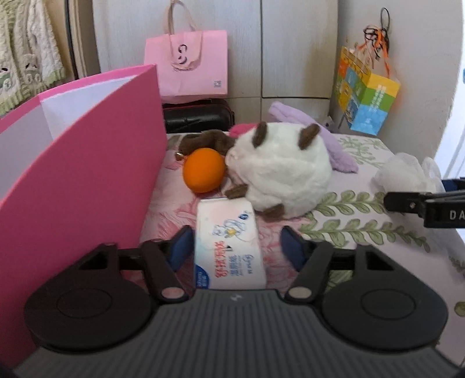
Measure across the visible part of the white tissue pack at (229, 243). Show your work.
Physical span ≈ 4.2 cm
Edge pixels: (195, 243), (259, 243)
Span in the image = 259 - 195 = 64 px
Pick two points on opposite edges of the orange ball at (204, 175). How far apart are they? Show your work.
Physical span ≈ 4.0 cm
Edge pixels: (204, 147), (204, 192)
Span in the image = 192 - 147 = 45 px
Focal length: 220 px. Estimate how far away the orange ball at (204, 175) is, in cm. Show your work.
Distance = focal length * physical span / span in the image = 220 * 4.0 / 45 = 19.6 cm
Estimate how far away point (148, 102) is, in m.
0.193
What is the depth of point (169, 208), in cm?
19.0
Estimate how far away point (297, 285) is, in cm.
6.3
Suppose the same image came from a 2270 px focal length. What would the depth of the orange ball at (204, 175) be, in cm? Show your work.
Distance = focal length * physical span / span in the image = 2270 * 4.0 / 45 = 201.8 cm
